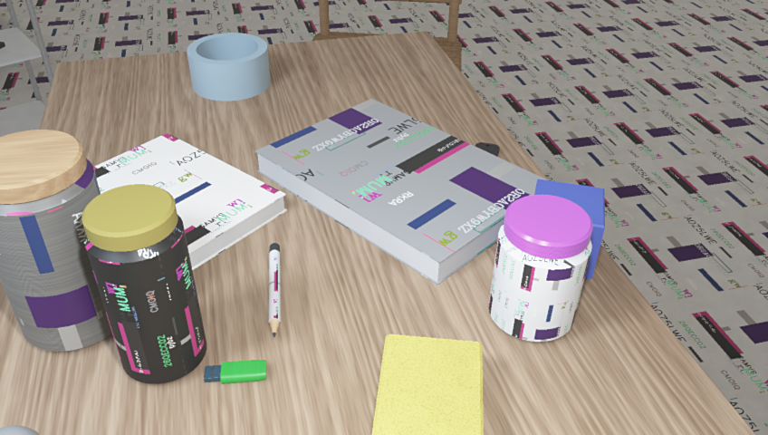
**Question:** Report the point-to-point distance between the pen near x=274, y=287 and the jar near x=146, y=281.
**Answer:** About 5.7 in.

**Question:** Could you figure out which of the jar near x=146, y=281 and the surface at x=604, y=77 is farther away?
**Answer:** The surface at x=604, y=77.

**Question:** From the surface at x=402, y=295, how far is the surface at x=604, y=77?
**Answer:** About 103.0 in.

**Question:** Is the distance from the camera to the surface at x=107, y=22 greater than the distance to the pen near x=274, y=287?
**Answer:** Yes.

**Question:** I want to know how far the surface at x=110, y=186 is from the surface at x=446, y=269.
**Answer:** About 13.0 in.

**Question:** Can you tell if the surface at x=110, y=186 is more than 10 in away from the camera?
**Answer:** Yes.

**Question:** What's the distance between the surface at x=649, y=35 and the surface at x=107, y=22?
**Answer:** About 102.8 in.

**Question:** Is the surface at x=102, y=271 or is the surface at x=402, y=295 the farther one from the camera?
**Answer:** The surface at x=402, y=295.

